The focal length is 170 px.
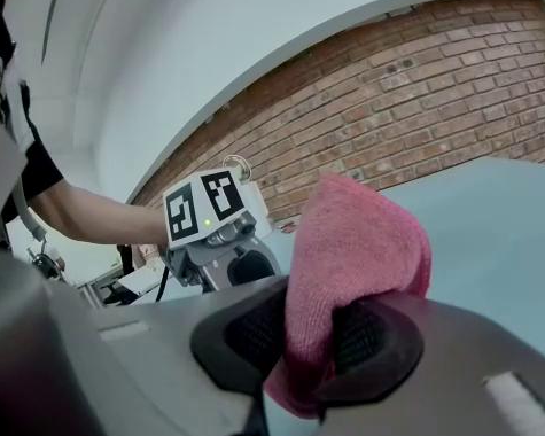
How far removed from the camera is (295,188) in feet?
2.530

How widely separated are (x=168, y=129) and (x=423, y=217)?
1305 mm

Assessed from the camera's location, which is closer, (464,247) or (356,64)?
(464,247)

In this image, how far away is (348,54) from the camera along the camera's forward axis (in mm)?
451

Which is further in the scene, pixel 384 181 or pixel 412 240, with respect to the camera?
pixel 384 181

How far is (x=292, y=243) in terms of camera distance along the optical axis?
48.3 cm

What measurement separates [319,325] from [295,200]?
72.7cm

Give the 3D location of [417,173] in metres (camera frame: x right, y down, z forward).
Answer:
(0.523, -0.150, 0.478)

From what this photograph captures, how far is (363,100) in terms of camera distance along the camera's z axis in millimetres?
493

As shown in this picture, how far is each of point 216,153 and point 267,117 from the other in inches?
15.61

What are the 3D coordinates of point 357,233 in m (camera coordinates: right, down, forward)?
(0.043, 0.009, 0.081)

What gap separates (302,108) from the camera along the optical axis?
0.630m

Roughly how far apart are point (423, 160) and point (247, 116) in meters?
0.817

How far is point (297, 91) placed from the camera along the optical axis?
61.3 cm

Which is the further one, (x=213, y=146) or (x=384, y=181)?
(x=213, y=146)

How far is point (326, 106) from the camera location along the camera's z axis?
575 mm

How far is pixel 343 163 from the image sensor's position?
619mm

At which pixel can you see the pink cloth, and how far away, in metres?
(348, 246), 0.081 metres
